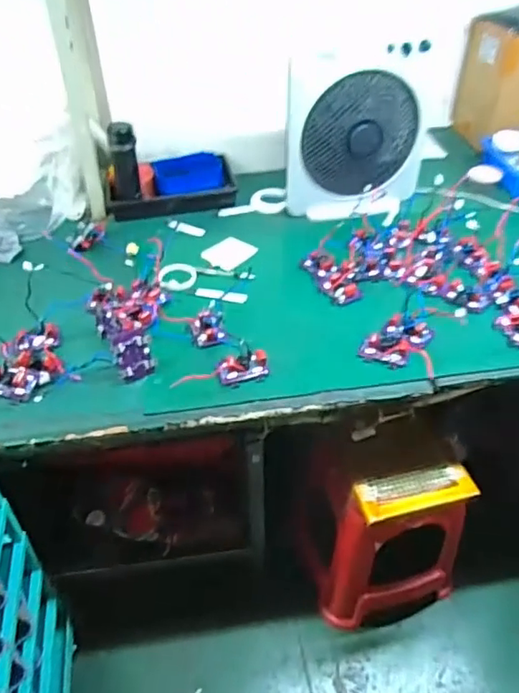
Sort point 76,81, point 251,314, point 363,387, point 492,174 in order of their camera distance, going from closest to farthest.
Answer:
point 363,387, point 251,314, point 76,81, point 492,174

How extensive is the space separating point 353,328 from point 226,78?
114.3cm

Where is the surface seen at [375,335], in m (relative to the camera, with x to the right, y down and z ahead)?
(0.242, -0.022, 1.173)

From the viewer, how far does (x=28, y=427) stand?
1.054 m

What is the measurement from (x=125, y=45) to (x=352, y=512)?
1463 mm

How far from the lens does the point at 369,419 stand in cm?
117.9

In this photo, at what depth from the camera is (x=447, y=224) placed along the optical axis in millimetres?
1436

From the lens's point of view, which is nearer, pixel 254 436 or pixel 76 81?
pixel 254 436

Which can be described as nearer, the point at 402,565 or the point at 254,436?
the point at 254,436

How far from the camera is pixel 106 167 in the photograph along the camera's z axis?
1.608 metres

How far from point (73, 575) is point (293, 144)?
1244mm

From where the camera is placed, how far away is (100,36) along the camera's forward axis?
162.0 centimetres

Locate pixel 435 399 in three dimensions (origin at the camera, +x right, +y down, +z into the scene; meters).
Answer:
(0.366, 0.111, 1.173)

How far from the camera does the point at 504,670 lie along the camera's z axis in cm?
140.0

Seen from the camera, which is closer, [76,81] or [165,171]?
[76,81]

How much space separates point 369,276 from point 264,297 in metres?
0.263

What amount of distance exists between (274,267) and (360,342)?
0.337 m

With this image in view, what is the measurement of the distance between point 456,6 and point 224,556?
2.066 metres

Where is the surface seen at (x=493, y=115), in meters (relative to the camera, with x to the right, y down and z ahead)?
(0.791, -0.781, 1.945)

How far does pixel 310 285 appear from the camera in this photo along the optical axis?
135.9cm

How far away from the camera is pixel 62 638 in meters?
1.281

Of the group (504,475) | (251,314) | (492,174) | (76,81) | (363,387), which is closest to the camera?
(363,387)

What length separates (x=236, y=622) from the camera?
1.450 m
